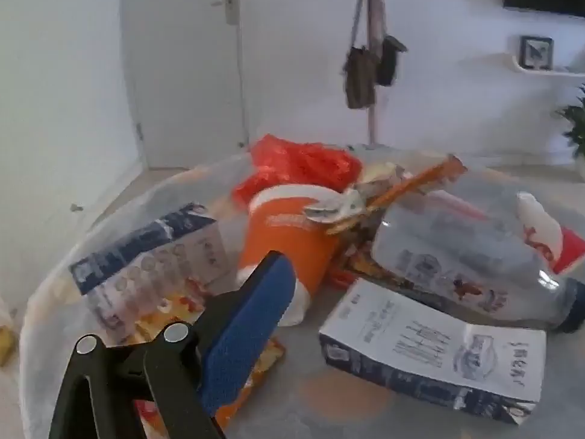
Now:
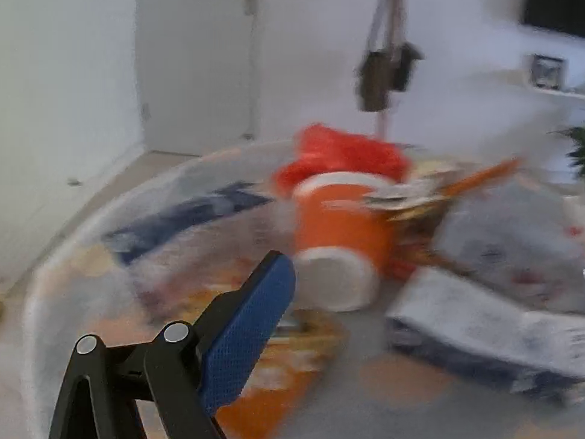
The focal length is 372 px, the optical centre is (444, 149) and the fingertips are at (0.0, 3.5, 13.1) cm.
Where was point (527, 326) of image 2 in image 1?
[464, 341]
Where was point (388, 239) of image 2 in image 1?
[334, 250]
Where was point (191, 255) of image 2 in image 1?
[146, 279]
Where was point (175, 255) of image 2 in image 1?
[132, 281]
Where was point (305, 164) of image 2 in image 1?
[261, 177]
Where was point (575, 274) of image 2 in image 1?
[523, 281]
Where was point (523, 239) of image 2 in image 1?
[461, 247]
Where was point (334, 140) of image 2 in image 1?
[285, 152]
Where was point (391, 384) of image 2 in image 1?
[329, 399]
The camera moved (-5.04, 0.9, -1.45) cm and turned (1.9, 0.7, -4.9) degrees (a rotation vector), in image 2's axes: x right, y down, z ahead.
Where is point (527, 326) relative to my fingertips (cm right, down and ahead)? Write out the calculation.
Same point in image 1: (464, 341)
Lens distortion: too large to triangulate
Depth by eye ≈ 20.5 cm
Right of the camera ≈ 5.1 cm
Down from the camera ≈ 10.8 cm
Offset = (right, down, depth) - fingertips = (5.1, 10.8, 20.5) - (0.0, 3.5, 13.1) = (5.1, 7.3, 7.4) cm
Between the fingers? no
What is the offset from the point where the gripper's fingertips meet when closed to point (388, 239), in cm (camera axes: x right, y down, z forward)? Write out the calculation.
Same point in image 1: (334, 250)
Lens distortion: too large to triangulate
Depth by eye ≈ 26.0 cm
Right of the camera ≈ -4.0 cm
Down from the camera ≈ 6.5 cm
Offset = (right, down, depth) - fingertips = (-4.0, 6.5, 26.0) - (0.0, 3.5, 13.1) = (-4.0, 3.0, 12.9) cm
Between the fingers? no
